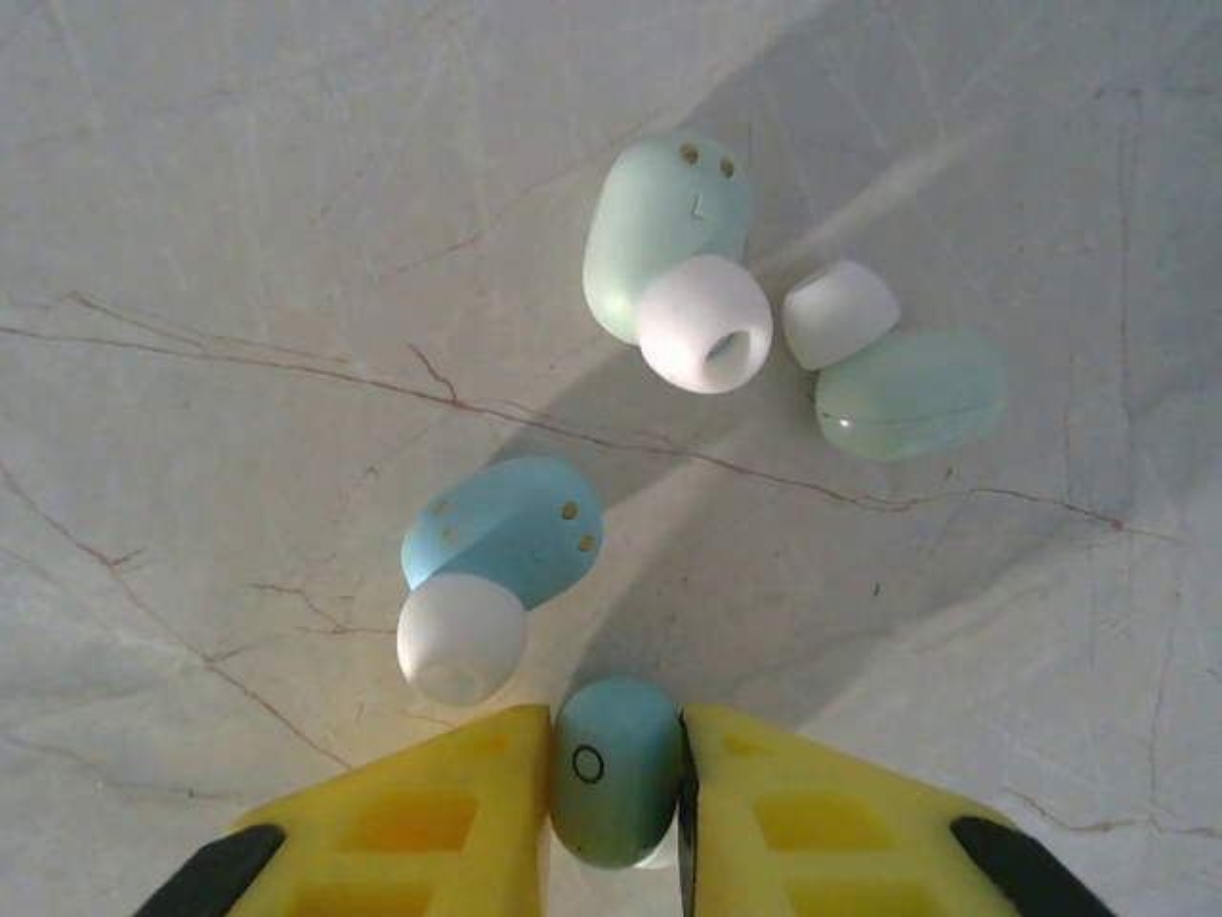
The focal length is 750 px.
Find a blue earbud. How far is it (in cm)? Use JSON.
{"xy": [508, 530], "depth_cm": 7.3}
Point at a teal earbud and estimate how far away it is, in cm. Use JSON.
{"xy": [615, 767], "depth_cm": 8.2}
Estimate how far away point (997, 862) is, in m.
0.057
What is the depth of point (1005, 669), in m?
0.111
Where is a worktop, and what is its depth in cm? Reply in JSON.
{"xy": [210, 213], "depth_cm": 7.3}
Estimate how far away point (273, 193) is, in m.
0.073
